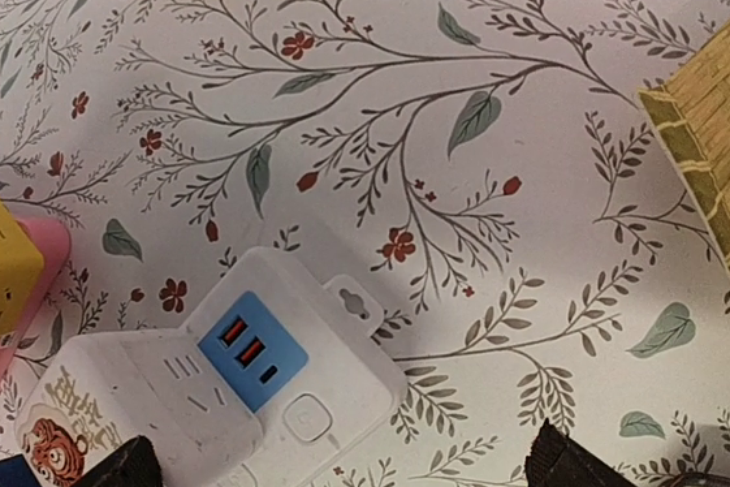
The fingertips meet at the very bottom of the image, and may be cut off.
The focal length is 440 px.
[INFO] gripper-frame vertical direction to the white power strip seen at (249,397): down
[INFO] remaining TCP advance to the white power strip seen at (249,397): 5.1 cm
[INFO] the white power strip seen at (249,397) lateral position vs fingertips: left by 3.4 cm
